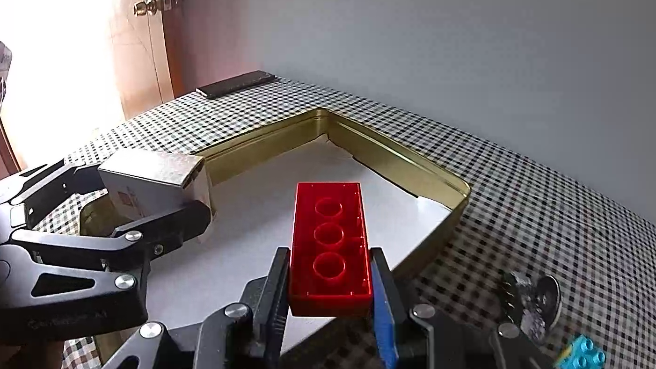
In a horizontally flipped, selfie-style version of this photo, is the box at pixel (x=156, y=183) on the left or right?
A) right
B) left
A) right
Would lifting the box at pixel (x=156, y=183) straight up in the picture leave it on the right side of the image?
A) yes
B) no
B) no
